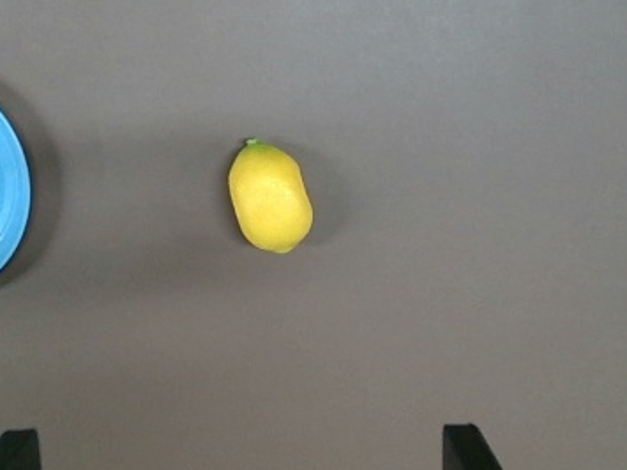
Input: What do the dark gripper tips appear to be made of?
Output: They appear to be made of black plastic or rubber.
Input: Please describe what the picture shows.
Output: The picture shows a yellow lemon on a plain grey surface, with part of a round blue object at the left edge and two dark gripper tips at the bottom.
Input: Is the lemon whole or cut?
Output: The lemon is whole.
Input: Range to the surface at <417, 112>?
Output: About 559 mm from the camera.
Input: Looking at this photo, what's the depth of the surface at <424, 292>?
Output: I'd estimate 596 mm.
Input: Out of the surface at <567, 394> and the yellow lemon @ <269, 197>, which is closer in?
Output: The yellow lemon @ <269, 197> is the nearer one.
